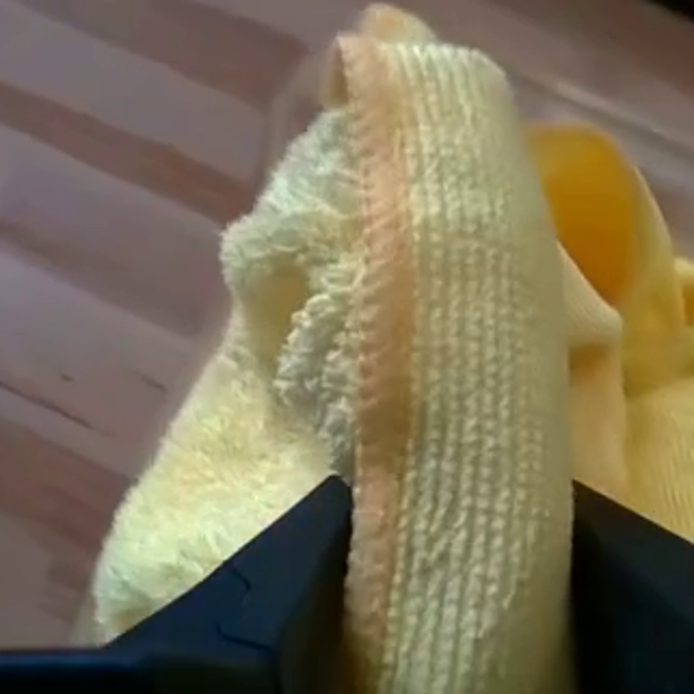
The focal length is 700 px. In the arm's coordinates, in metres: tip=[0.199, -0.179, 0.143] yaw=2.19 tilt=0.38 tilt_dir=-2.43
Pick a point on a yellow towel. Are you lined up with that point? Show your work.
Yellow towel: pixel (442, 342)
Going straight down, the gripper lands at: (457, 504)
Offset right in the picture ≈ -0.003 m
Offset up in the picture ≈ 0.024 m
Picture right, in the arm's axes = (cos(yaw), sin(yaw)) = (cos(2.19), sin(2.19)) = (-0.580, 0.814)
Picture up, in the arm's axes = (-sin(yaw), cos(yaw)) = (-0.814, -0.580)
Move = offset right · picture right + offset up · picture up = -0.003 · (-0.580, 0.814) + 0.024 · (-0.814, -0.580) = (-0.018, -0.016) m
New position = tip + move = (0.199, -0.179) + (-0.018, -0.016) = (0.181, -0.195) m
Distance to move = √((-0.018)² + (-0.016)²) = 0.024 m
Lined up (within 0.02 m)? 0.024 ≥ 0.02, so no
